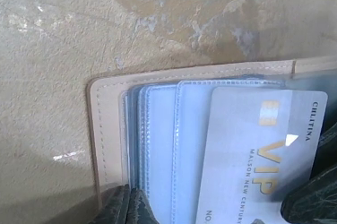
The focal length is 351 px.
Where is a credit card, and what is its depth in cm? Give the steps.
Location: (254, 163)
Edge pixels: (202, 169), (302, 183)
Apparent size = sqrt((302 - 202)**2 + (183 - 169)**2) = 101 px
True size ~ 4.6 cm
Depth = focal length * true size / apparent size = 351 * 4.6 / 101 = 16.0 cm
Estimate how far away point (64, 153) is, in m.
0.13
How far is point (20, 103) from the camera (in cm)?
11.8
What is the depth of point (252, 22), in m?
0.19
